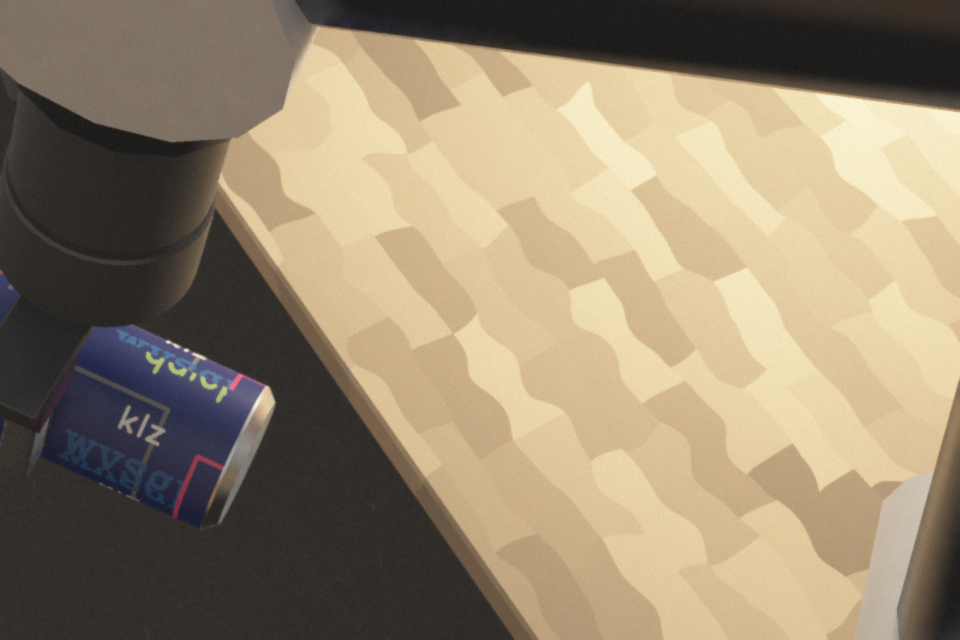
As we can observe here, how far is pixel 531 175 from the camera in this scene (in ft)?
3.10

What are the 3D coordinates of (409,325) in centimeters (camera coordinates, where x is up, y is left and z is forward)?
(-0.3, 3.3, 89.8)

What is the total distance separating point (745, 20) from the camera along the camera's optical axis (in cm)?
37.4

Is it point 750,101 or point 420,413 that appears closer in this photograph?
point 420,413

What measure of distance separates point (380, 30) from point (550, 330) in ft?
1.54

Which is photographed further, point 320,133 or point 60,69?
point 320,133

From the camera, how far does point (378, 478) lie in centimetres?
167.9

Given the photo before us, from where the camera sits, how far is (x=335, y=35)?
3.248ft

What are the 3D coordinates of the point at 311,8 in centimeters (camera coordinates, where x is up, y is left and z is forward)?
(7.1, 3.8, 43.9)

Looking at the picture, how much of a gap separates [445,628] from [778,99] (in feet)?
2.48

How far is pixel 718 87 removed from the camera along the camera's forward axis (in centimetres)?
97.2

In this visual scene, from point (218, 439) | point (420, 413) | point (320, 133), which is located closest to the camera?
point (218, 439)

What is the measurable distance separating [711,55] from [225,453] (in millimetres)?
287

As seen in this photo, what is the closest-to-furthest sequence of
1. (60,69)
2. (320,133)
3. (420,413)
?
(60,69)
(420,413)
(320,133)

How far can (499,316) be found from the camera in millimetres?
900

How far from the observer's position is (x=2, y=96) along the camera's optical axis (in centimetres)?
190.1

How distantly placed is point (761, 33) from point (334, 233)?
0.56 metres

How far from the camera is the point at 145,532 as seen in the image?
1.65 meters

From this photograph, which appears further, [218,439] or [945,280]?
[945,280]

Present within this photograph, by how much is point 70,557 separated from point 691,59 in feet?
4.37

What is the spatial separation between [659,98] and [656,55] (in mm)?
577

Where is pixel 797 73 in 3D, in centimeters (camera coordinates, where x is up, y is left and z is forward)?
(4.9, -6.3, 38.2)

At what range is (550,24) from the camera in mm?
402
